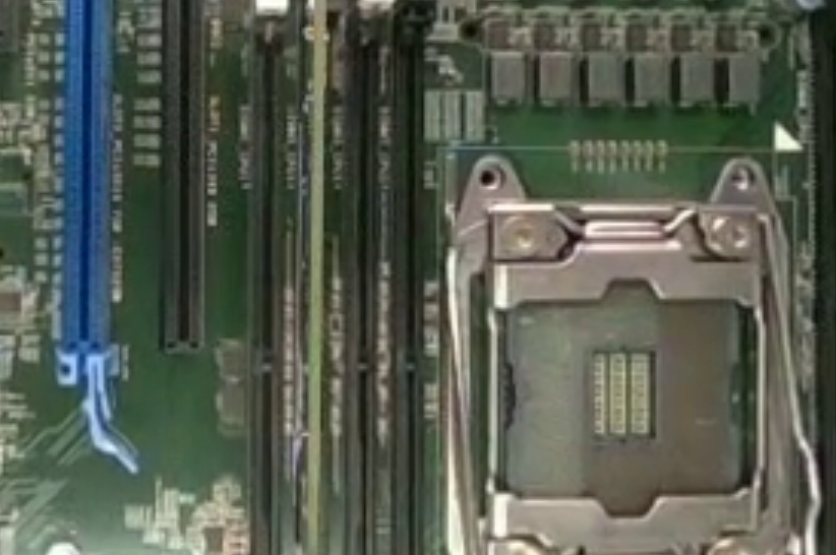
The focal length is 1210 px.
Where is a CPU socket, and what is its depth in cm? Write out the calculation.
Pixel: (630, 452)
Opposite edges: (443, 396), (797, 387)
Span in the image = √((797 - 443)² + (396 - 387)²) = 354 px
Physical span ≈ 7.9 cm
Depth = focal length · physical span / span in the image = 1210 · 7.9 / 354 = 27.0 cm
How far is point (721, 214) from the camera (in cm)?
26.2
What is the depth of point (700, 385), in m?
0.262
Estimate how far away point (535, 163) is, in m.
0.264
